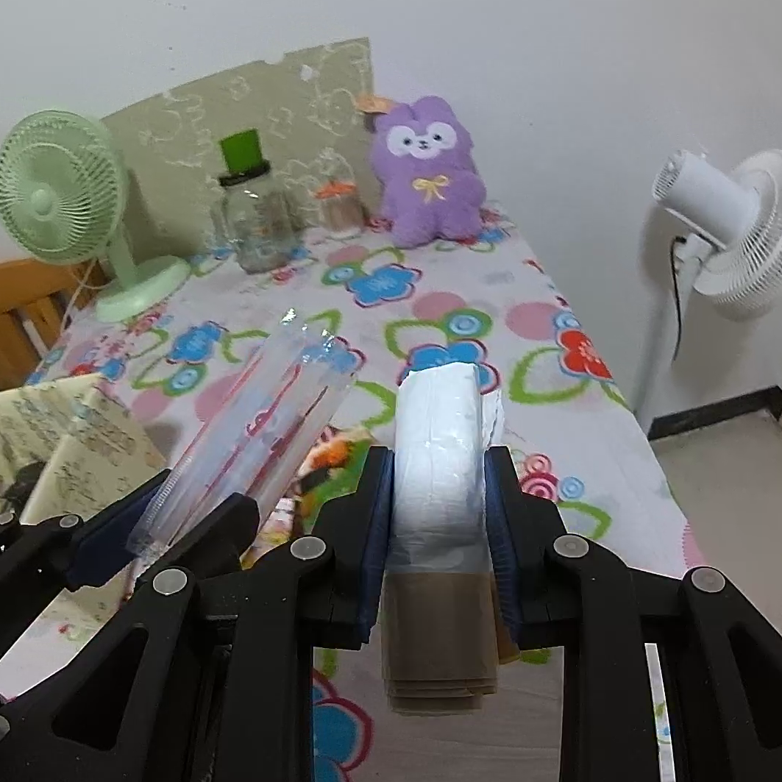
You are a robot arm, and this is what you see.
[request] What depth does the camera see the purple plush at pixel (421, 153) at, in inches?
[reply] It's about 21.3in away.
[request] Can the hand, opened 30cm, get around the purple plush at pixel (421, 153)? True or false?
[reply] true
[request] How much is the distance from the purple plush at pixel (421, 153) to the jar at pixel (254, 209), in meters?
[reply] About 0.225m apart.
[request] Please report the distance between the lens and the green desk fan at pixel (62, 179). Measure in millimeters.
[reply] That's 373mm.
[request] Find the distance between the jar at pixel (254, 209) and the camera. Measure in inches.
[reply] Looks like 20.6in.
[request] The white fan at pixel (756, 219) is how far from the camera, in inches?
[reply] 20.4in from the camera.
